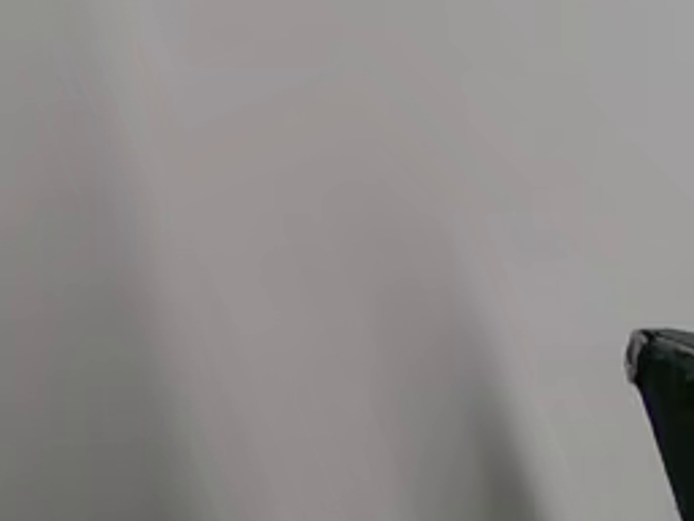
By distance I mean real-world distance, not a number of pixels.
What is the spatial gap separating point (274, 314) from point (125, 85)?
0.047 meters

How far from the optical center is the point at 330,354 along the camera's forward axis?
0.151 m

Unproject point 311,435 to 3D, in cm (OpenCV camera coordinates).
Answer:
(-0.5, 2.4, 14.5)

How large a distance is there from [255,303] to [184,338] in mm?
11

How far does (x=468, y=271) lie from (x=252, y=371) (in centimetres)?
3.5

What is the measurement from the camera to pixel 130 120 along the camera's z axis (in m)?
0.167

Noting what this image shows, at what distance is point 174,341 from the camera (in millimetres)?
149

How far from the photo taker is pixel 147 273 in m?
0.154

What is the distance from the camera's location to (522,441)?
0.147 m

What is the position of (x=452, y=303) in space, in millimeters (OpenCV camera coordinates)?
(14, 6, 156)

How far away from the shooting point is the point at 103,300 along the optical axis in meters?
0.151

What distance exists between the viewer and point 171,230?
15.8cm

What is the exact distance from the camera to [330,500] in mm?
140

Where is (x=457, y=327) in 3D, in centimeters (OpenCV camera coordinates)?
(1.5, 1.0, 15.4)

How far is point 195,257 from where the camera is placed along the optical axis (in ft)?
0.512
